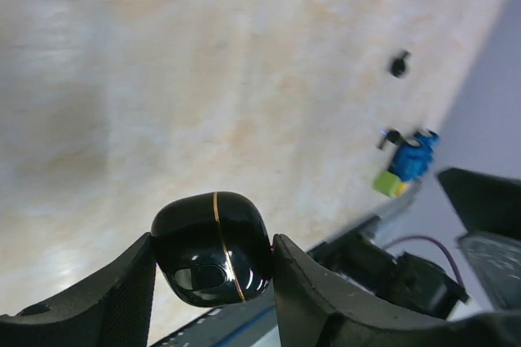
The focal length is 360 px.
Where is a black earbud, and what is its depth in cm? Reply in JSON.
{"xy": [210, 239], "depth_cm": 12.5}
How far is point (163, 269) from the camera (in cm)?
13.4
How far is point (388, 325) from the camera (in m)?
0.053
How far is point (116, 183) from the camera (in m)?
0.182
